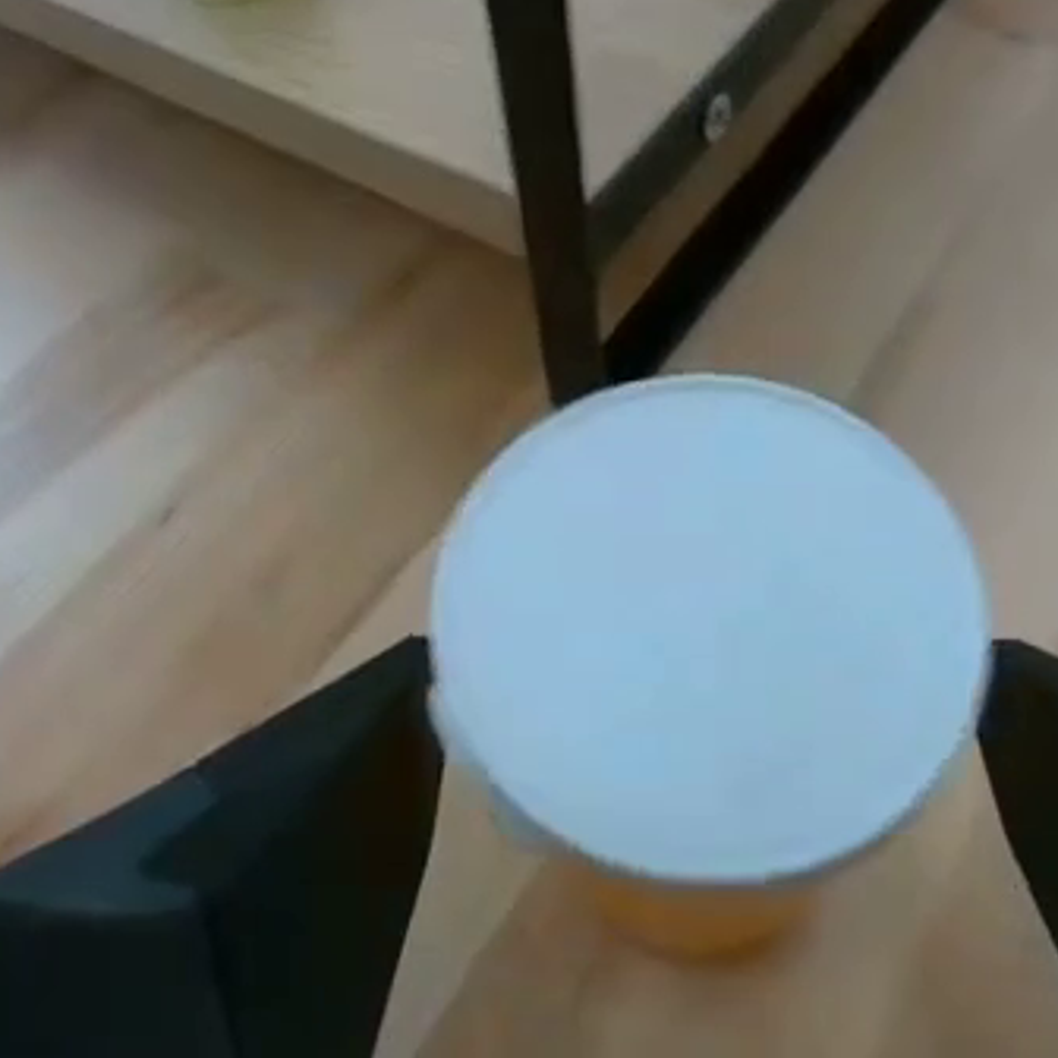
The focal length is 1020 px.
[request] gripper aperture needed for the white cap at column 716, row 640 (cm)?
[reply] about 4.4 cm
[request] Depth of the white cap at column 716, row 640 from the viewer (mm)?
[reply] about 81 mm
